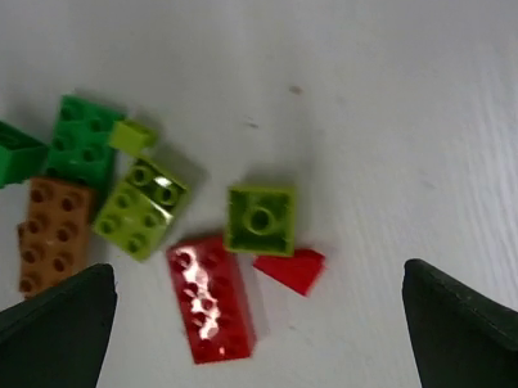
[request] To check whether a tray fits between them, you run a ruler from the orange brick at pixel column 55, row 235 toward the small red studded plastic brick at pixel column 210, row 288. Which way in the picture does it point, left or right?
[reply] right
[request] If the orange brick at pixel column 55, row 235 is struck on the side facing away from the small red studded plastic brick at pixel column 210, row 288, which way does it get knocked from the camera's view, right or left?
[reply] right
